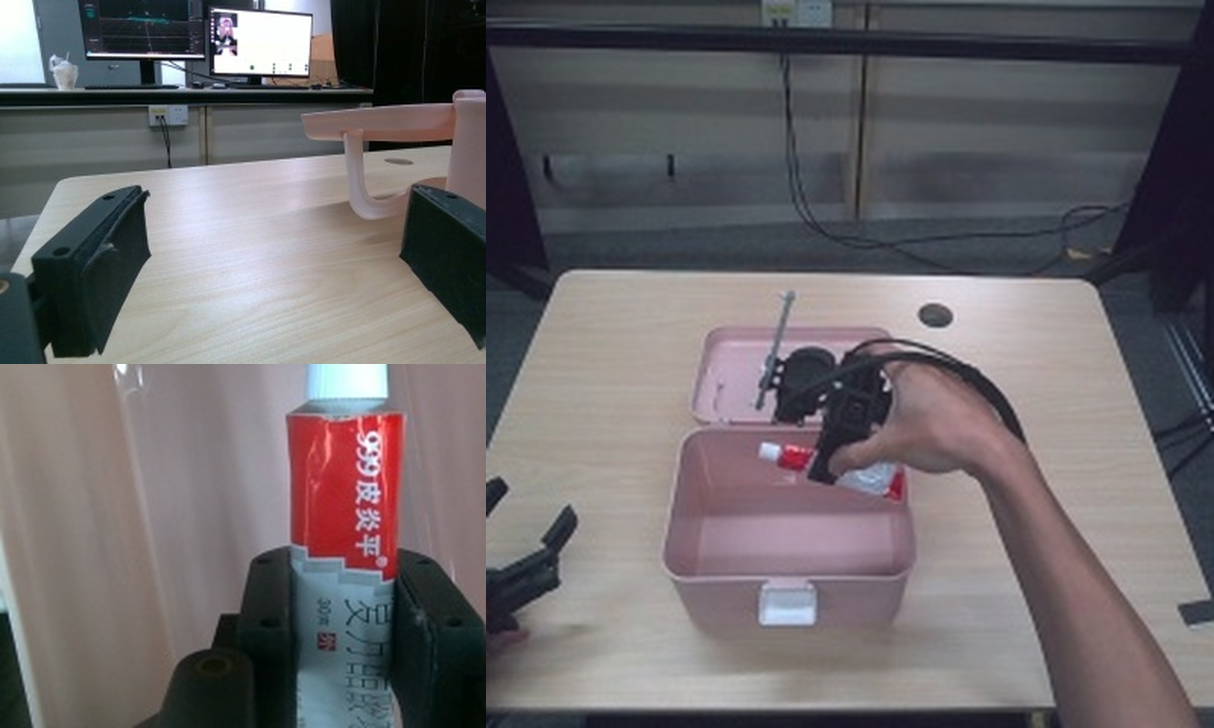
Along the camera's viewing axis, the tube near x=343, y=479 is 8.3 centimeters out.
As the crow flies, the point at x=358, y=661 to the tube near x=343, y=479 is 3.4 centimeters.
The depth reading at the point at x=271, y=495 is 26.0 centimeters.
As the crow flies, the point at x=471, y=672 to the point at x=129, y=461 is 22.3 centimeters.
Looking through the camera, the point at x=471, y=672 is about 7.2 centimeters away.
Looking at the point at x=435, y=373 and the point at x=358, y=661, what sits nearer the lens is the point at x=358, y=661.
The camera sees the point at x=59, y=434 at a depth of 19.1 centimeters.
